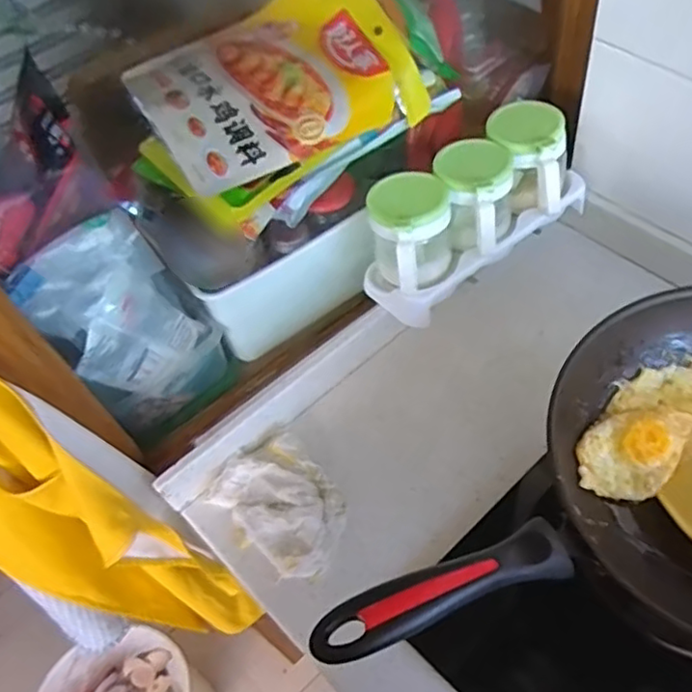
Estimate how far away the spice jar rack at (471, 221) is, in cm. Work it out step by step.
Edge pixels: (364, 283), (566, 132)
Physical size ≈ 27.0 cm
Size in pixels = √((566 − 364)² + (283 − 132)²) = 252 px
Focal length ≈ 630 px
Depth = focal length × physical size ÷ size in pixels = 630 × 27.0 ÷ 252 = 67.5 cm
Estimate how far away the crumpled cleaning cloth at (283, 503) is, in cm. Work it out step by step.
Edge pixels: (227, 459), (327, 563)
Physical size ≈ 14.1 cm
Size in pixels = √((327 − 227)² + (563 − 459)²) = 144 px
Depth = focal length × physical size ÷ size in pixels = 630 × 14.1 ÷ 144 = 61.7 cm
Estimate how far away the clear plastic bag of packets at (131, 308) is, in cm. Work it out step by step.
Edge pixels: (51, 242), (193, 414)
Physical size ≈ 20.6 cm
Size in pixels = √((193 − 51)² + (414 − 242)²) = 223 px
Depth = focal length × physical size ÷ size in pixels = 630 × 20.6 ÷ 223 = 58.2 cm
